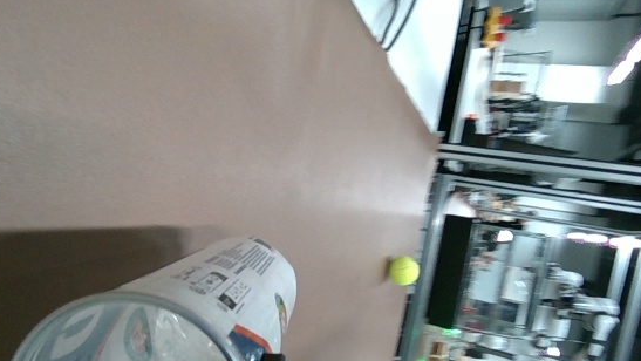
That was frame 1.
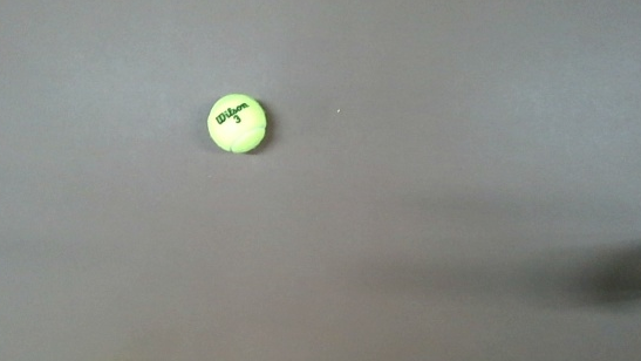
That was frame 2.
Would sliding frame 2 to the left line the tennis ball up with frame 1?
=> no
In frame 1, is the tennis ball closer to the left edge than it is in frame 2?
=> no
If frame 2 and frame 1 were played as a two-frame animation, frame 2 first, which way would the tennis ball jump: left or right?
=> right
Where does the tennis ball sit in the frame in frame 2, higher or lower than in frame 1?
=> higher
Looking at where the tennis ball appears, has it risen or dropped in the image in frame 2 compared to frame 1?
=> risen
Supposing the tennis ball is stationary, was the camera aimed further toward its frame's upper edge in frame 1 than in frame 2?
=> yes
